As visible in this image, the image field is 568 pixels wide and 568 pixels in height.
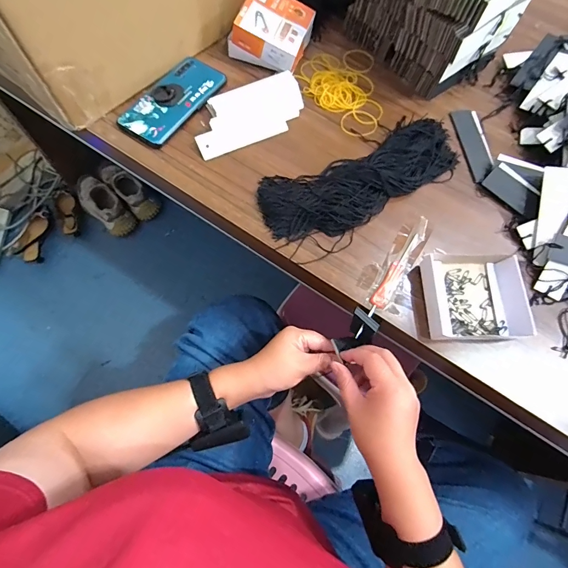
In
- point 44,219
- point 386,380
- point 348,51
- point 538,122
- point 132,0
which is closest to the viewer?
point 386,380

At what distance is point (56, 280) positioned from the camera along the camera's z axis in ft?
3.849

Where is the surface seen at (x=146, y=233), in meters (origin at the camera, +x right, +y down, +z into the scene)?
(-0.503, -0.186, 1.247)

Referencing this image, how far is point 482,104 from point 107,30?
1.722ft

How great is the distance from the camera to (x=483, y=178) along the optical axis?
461 mm

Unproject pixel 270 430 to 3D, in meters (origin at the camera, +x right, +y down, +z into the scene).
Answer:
(-0.023, 0.235, 0.549)

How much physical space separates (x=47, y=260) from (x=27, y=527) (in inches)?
47.22

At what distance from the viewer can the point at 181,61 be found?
19.60 inches

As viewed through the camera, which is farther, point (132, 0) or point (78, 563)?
point (132, 0)

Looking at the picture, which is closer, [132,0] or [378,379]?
[378,379]

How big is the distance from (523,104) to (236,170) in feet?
1.446

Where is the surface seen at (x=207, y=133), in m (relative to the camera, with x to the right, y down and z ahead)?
(-0.102, -0.200, 0.453)

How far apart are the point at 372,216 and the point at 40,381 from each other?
1186mm

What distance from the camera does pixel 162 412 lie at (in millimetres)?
361

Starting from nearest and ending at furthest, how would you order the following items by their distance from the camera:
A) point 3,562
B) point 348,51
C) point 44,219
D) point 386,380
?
point 3,562 < point 386,380 < point 348,51 < point 44,219

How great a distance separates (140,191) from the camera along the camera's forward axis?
1.182 metres

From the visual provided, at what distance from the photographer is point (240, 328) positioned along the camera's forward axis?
53.9cm

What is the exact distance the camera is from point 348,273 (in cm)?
41.2

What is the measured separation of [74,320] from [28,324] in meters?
0.147

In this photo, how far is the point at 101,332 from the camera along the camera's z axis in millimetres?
1153

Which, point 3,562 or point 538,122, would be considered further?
point 538,122

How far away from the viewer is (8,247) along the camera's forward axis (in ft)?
3.717

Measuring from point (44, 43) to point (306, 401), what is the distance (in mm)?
810
